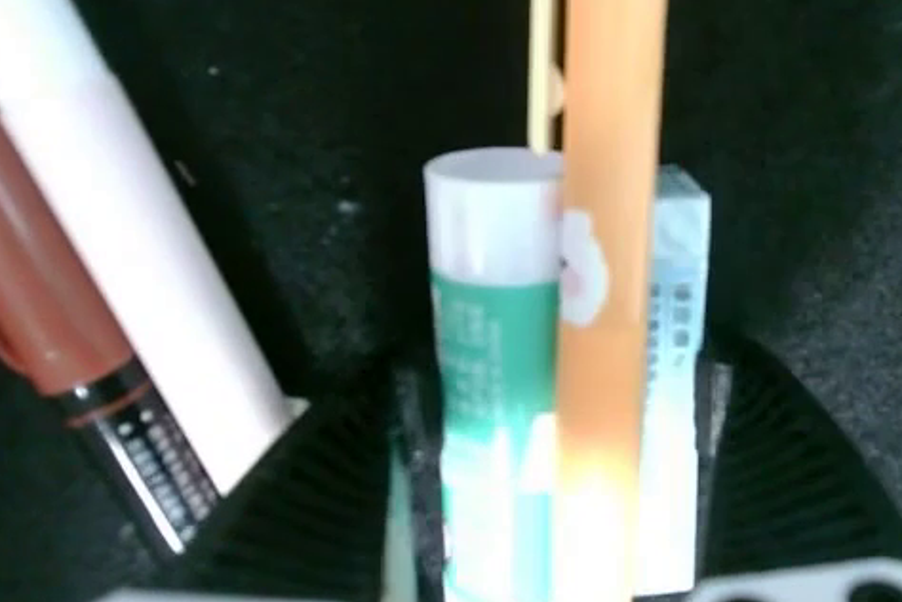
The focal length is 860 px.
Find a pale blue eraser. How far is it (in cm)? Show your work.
Location: (684, 336)
Endpoints: (664, 592), (683, 172)
Size in the image = √((683 - 664)² + (592 - 172)²) = 420 px
Actual size ≈ 6.4 cm
Depth = focal length × actual size / size in the image = 860 × 6.4 / 420 = 13.1 cm
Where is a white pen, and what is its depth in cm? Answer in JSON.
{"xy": [113, 221], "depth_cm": 11.4}
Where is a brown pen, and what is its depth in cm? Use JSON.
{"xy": [37, 298], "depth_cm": 11.6}
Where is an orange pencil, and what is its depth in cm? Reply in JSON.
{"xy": [617, 107], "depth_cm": 10.4}
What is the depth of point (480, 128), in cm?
12.7
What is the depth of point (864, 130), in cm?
13.3
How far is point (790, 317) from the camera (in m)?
0.142
